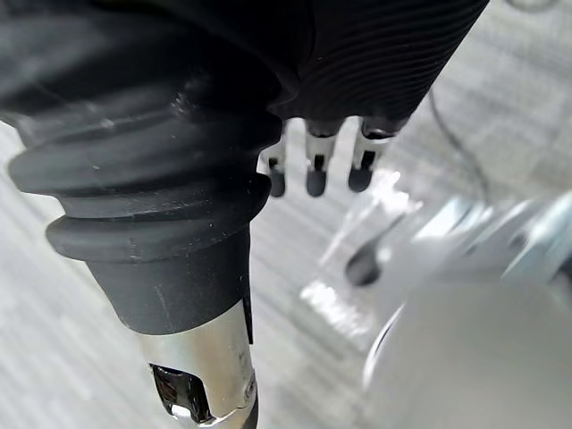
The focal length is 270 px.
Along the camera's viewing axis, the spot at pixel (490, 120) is 508 mm out.
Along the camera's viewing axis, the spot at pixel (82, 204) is 62 mm out.
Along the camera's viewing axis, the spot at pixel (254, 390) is 120 mm out.
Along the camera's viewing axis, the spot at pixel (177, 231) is 64 mm out.
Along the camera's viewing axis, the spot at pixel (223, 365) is 96 mm out.
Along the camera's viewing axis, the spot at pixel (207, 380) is 94 mm out.
